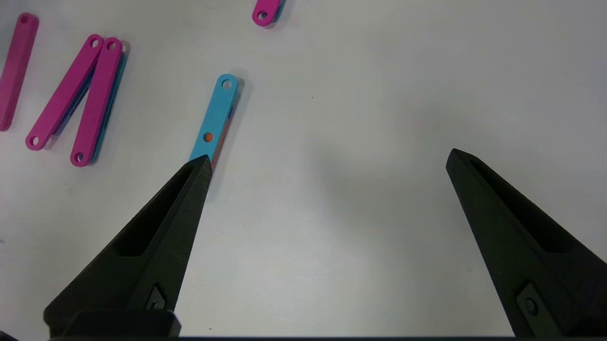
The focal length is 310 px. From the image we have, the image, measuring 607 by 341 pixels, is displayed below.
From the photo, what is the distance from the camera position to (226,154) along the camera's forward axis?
0.912ft

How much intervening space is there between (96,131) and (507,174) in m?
0.362

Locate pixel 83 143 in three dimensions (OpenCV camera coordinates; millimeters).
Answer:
(-209, -29, 288)

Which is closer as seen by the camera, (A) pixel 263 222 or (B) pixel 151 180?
(A) pixel 263 222

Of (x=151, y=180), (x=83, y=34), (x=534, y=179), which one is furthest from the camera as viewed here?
(x=83, y=34)

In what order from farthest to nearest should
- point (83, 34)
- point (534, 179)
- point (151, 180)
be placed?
point (83, 34) > point (151, 180) > point (534, 179)

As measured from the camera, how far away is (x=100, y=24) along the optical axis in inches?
12.40

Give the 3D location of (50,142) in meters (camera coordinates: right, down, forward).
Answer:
(-0.255, -0.032, 0.306)

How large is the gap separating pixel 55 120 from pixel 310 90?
248 millimetres

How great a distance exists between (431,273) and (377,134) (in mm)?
119

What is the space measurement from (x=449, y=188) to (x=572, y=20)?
0.561 ft

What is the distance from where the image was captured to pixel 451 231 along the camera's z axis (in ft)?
0.797

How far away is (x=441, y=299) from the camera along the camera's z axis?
0.237 metres

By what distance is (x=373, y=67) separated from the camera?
269 millimetres

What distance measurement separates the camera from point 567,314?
0.210 ft

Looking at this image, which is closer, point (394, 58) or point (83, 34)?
point (394, 58)

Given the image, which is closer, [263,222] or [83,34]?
[263,222]

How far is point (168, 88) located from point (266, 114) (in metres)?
0.102

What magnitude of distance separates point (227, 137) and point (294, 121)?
6.3cm

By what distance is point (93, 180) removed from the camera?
0.964 feet

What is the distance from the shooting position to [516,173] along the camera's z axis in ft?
0.795

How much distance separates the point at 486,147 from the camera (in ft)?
0.813

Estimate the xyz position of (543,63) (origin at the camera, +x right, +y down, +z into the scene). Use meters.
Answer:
(0.194, -0.091, 0.250)
